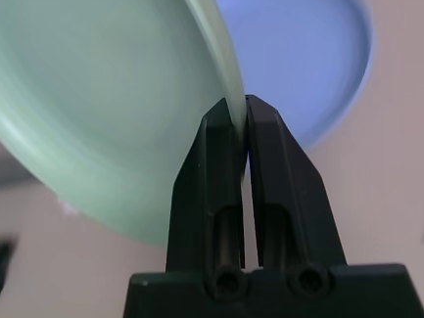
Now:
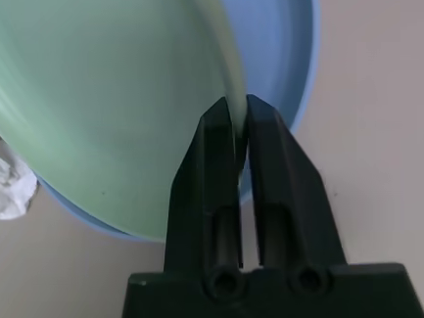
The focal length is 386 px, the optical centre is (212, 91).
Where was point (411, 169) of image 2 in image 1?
out of view
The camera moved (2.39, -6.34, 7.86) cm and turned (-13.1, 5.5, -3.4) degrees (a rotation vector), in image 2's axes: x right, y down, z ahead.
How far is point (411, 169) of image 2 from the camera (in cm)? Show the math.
Match in image 1: out of view, so can't triangulate
Depth by eye ≈ 16.9 cm
